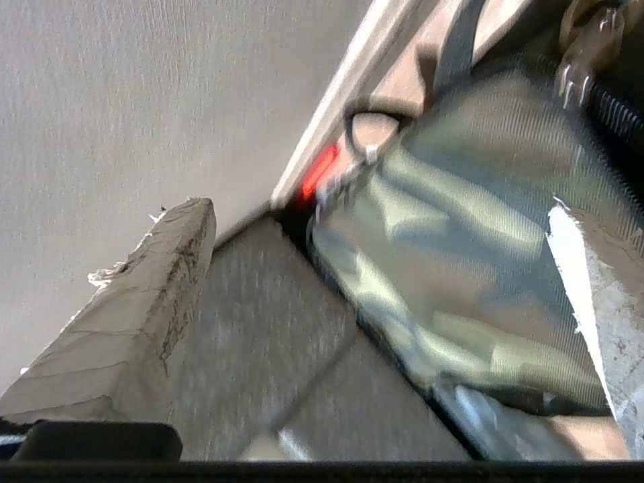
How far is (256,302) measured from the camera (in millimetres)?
672

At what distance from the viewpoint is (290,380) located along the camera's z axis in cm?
66.0

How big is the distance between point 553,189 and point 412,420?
642 millimetres

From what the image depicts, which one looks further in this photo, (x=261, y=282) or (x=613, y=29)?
(x=261, y=282)

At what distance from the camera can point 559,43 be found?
150 millimetres

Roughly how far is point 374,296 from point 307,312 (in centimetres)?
36.7

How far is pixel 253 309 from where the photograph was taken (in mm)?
668

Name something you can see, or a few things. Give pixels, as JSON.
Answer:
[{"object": "bag", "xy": [451, 268]}]

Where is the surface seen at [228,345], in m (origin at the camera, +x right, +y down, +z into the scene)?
(-0.138, 0.155, 0.649)

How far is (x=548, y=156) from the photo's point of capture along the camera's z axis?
0.571 feet

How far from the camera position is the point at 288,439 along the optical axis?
673 millimetres

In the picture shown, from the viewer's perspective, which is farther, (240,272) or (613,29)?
(240,272)

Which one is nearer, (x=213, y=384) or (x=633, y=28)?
(x=633, y=28)

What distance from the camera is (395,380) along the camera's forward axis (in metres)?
0.736

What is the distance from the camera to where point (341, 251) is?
1.113 feet

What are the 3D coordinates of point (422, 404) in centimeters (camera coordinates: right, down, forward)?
(17.5, 28.2, 73.9)

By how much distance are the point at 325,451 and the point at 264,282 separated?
285mm

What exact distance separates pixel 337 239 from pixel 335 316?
0.383 metres
